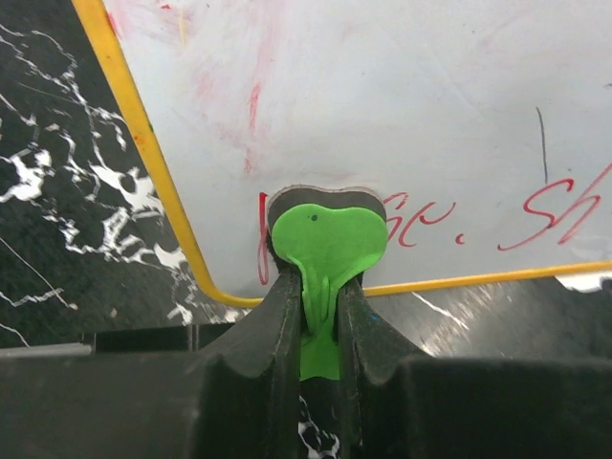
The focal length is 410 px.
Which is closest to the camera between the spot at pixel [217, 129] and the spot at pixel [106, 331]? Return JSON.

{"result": "spot at pixel [217, 129]"}

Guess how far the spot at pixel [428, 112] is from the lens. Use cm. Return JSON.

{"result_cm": 11.3}

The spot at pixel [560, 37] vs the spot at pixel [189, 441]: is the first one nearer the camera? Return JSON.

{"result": false}

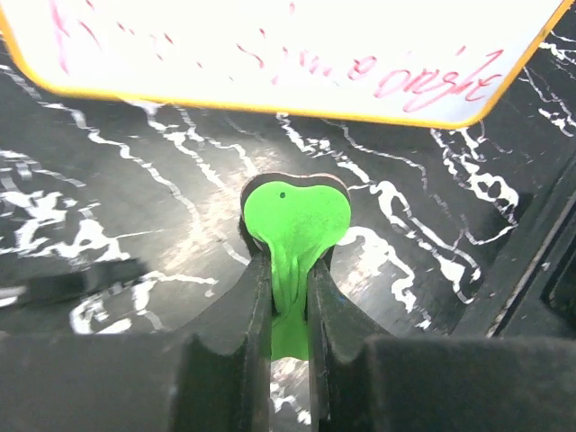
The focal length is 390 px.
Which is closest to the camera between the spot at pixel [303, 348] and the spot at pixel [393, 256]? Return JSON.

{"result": "spot at pixel [303, 348]"}

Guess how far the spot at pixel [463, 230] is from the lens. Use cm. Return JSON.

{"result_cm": 29.7}

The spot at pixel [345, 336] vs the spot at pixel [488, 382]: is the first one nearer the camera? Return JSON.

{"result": false}

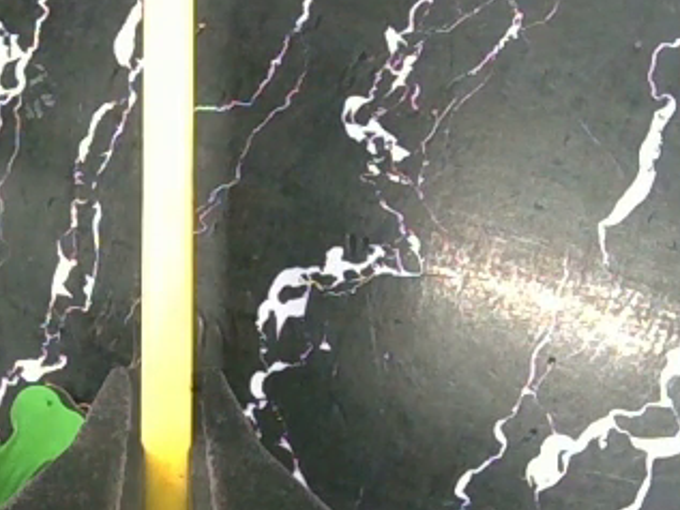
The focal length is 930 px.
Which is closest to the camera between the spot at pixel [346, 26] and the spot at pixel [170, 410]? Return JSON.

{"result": "spot at pixel [170, 410]"}

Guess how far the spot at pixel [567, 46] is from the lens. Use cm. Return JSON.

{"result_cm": 34.5}

